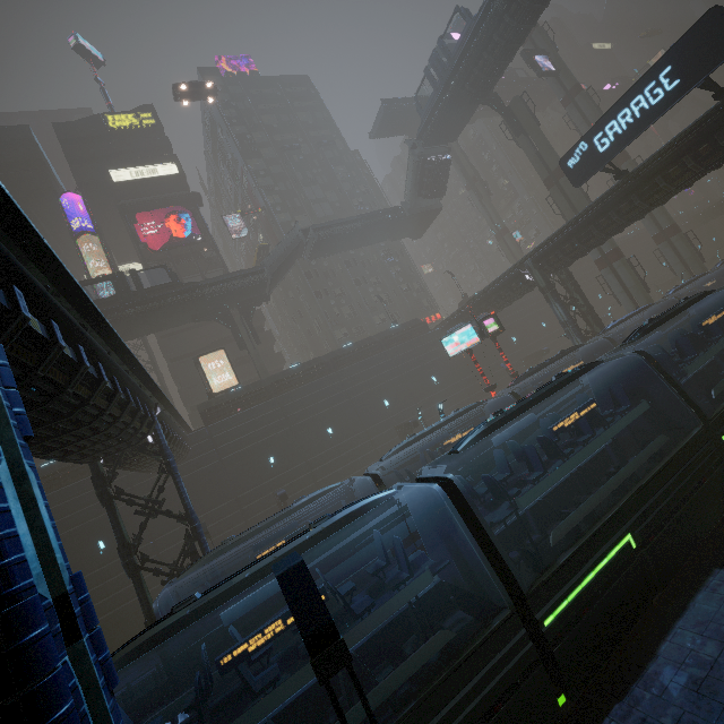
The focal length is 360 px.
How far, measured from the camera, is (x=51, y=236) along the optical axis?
45.4 meters

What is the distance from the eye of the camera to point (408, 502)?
939cm

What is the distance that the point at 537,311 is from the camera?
4453 centimetres

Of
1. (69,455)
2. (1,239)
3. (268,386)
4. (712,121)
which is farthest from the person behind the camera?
(268,386)

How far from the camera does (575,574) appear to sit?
780 cm

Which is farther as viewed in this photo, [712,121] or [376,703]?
[712,121]

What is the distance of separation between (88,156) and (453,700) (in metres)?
59.5

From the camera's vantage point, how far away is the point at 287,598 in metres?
3.97

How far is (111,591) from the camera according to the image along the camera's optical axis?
23953 millimetres

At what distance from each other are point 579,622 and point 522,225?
76800 millimetres

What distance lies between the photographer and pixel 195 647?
1423cm

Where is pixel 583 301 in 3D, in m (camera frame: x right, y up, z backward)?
(17.17, 4.70, -28.11)

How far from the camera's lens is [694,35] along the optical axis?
585 inches

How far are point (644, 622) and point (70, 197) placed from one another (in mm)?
58791

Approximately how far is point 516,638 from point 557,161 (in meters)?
37.9

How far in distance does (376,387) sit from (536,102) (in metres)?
60.7

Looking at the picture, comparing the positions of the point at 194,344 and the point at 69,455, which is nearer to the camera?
the point at 69,455

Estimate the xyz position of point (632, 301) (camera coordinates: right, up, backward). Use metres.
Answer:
(23.65, 5.28, -31.59)

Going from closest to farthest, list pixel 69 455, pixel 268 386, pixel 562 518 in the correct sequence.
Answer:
pixel 562 518
pixel 69 455
pixel 268 386

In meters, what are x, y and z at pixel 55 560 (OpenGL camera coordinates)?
(-3.31, -2.15, -3.92)

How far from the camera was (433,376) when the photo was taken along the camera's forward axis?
3706 centimetres

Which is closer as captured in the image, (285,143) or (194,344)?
(194,344)

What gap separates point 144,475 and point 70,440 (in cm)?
1802
